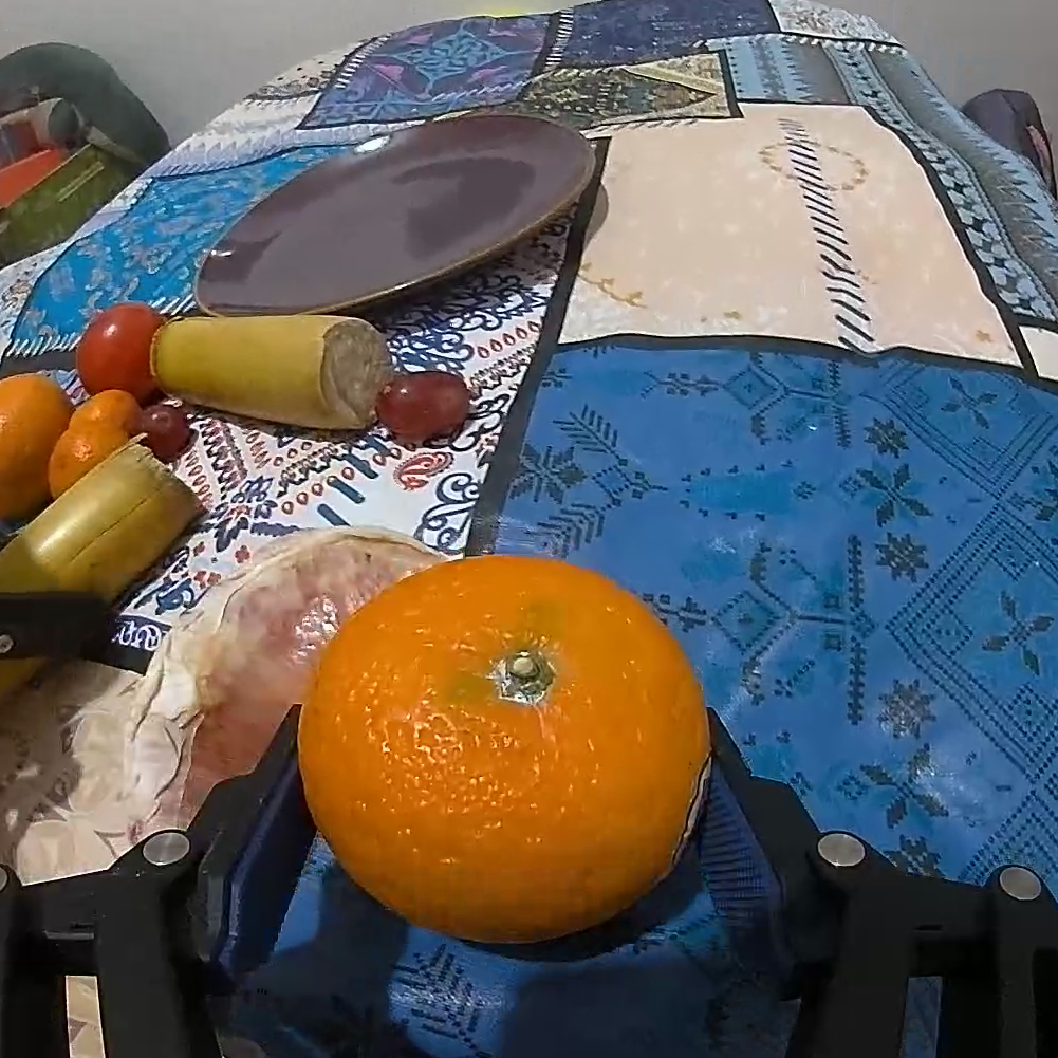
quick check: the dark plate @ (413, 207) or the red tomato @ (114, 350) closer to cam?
The red tomato is closer.
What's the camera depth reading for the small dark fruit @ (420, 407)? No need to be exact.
Its depth is about 185 millimeters.
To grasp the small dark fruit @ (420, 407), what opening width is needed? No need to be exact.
Just about 28 millimeters.
